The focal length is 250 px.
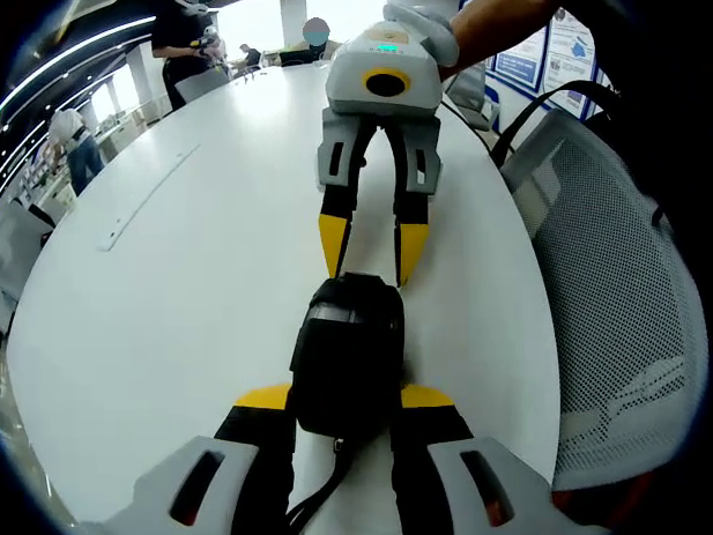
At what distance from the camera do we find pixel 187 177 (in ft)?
1.07

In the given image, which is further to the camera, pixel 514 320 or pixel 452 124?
pixel 452 124

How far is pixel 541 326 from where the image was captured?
0.18 metres

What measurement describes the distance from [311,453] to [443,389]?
10.6cm

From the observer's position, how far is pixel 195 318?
0.602 ft

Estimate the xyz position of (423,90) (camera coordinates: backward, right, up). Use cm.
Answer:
(-10.5, 3.7, 9.8)

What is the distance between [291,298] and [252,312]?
0.04m

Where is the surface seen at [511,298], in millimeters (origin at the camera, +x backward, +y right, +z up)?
(-202, 151, -30)

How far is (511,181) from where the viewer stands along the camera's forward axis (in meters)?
0.32

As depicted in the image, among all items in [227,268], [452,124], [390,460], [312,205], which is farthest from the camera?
[452,124]

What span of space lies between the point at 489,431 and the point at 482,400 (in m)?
0.03

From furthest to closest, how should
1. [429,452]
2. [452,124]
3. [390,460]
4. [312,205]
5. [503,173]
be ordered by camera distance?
1. [452,124]
2. [503,173]
3. [312,205]
4. [390,460]
5. [429,452]

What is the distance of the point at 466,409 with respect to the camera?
14.9 centimetres

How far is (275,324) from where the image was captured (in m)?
0.18

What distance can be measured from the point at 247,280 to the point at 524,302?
267 mm

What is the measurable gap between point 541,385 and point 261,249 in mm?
298

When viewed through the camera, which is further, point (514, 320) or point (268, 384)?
point (514, 320)

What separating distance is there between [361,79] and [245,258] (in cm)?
18.8

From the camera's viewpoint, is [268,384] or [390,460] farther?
[268,384]

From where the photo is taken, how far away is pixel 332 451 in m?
0.13

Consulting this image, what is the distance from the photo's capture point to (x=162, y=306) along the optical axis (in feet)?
0.61

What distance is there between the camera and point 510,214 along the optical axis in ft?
0.89

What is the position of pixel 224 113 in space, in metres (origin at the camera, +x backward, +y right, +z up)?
(-0.539, -0.386, 0.457)
